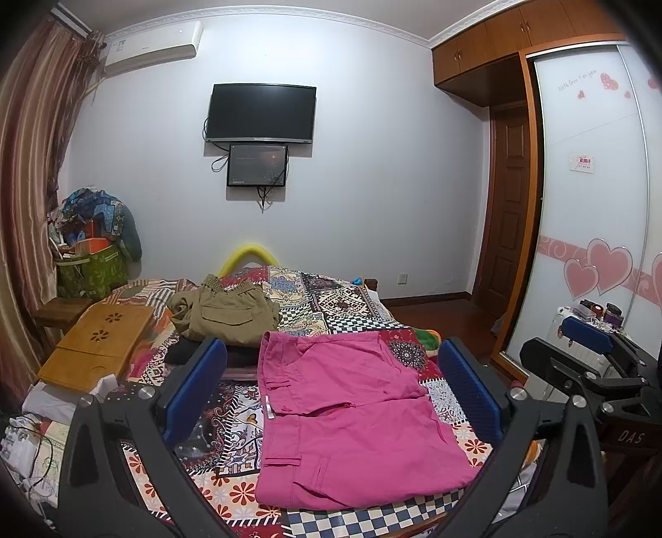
The spot at pixel (155, 215) appears at a camera distance of 1.47 m.
Between the spot at pixel (443, 213) and the spot at pixel (310, 206), the one closer to the camera is the spot at pixel (310, 206).
The actual distance between the spot at pixel (443, 213) and the spot at pixel (370, 339) is close to 1.84 m.
The vector from the spot at pixel (310, 206) to the spot at pixel (217, 166) has a length of 0.73 m.
The spot at pixel (217, 166) lies at roughly 1.51 m from the camera.
A straight line from the spot at pixel (474, 93) to the spot at pixel (155, 215) would be 2.81 m long.
